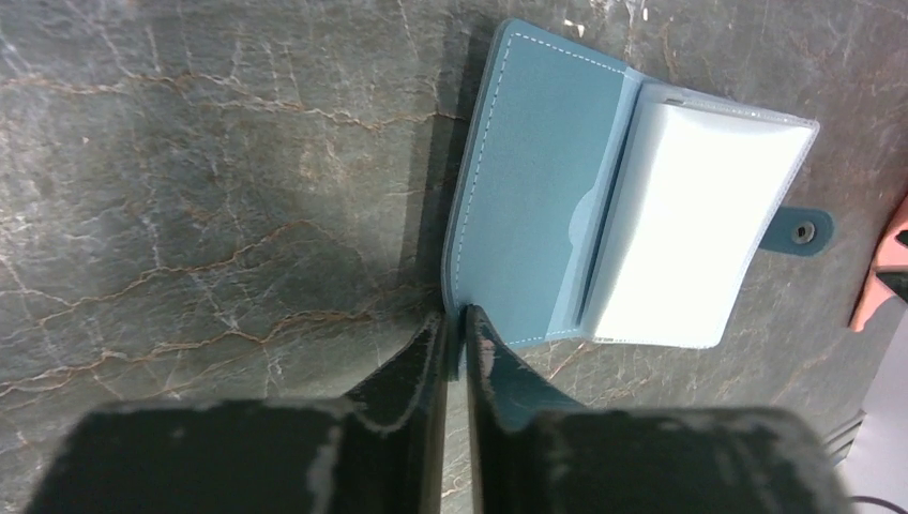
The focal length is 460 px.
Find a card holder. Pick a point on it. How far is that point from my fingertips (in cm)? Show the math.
Where the fingertips would meet: at (455, 316), depth ≈ 14.9 cm
Card holder: at (629, 171), depth ≈ 16.4 cm
Forward = object depth - fingertip depth = 16.4 - 14.9 = 1.5 cm
Right of the fingertips ≈ 6.2 cm
Down from the fingertips ≈ -4.9 cm
Straight-line distance = √(forward² + right² + down²) = √(1.5² + 6.2² + (-4.9)²) = 8.0 cm
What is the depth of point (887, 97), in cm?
30.3
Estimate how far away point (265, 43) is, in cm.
10.0
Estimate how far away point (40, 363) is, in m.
0.096
